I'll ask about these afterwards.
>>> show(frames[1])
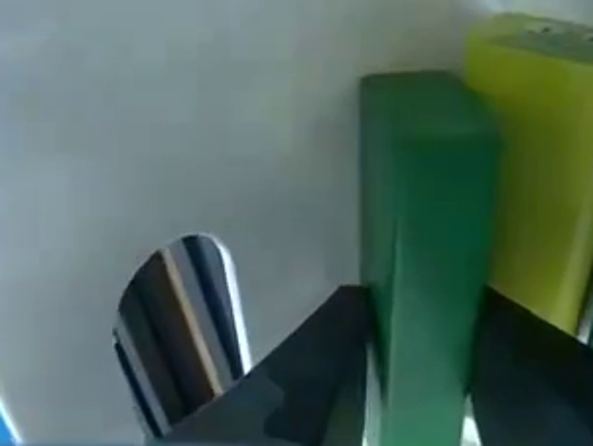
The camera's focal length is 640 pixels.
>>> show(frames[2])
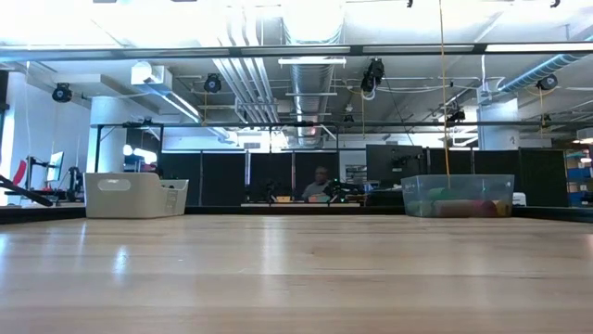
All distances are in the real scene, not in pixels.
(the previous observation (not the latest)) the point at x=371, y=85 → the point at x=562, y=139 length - 3 centimeters
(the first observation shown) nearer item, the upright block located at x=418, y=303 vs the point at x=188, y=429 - the point at x=188, y=429
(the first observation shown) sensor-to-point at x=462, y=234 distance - 8 centimeters
